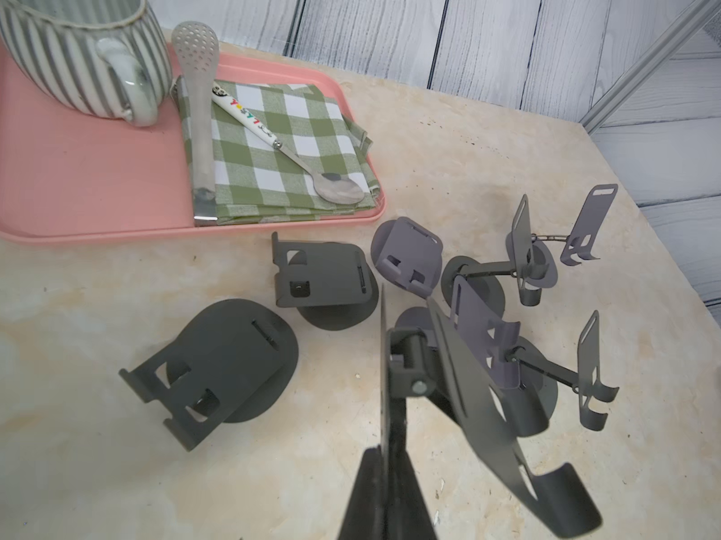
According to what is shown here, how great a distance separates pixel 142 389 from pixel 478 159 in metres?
0.477

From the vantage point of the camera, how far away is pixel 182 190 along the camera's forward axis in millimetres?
269

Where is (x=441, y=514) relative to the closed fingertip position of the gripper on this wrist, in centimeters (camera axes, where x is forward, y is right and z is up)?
(12.4, 5.6, -11.7)

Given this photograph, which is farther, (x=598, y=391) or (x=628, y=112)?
(x=628, y=112)

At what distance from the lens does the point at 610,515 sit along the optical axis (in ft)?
0.860

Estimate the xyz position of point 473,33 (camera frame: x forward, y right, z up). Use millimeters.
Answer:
(489, 181, 350)

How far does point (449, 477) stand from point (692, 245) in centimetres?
67.3

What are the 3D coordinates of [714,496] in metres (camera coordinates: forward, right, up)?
(0.315, 0.413, -0.246)

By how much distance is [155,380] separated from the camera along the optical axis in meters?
0.189

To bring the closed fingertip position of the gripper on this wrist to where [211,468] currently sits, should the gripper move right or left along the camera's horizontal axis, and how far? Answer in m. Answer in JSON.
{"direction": "left", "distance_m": 0.098}

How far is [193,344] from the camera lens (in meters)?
0.205

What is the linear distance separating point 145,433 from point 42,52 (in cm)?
24.6

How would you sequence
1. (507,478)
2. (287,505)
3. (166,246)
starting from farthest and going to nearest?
(166,246), (287,505), (507,478)

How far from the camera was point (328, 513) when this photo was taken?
7.69 inches

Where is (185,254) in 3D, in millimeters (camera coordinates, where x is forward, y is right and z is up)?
(246, -136, 10)

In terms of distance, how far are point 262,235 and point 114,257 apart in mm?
104

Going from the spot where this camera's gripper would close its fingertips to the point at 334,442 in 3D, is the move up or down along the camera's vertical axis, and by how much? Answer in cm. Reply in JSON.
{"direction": "down", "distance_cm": 6.3}

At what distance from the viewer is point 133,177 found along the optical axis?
0.850ft

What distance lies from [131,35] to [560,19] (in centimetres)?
62.2

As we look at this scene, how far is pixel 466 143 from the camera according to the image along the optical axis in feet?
1.561

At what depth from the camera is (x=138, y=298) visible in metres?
0.221

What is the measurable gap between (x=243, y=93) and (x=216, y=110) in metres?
0.040

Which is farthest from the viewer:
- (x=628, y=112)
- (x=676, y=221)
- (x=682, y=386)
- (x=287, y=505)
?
(x=628, y=112)

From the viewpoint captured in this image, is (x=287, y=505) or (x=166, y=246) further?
(x=166, y=246)

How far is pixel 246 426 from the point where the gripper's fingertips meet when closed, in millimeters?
147

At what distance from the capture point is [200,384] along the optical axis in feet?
0.638

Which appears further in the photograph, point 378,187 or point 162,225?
point 378,187
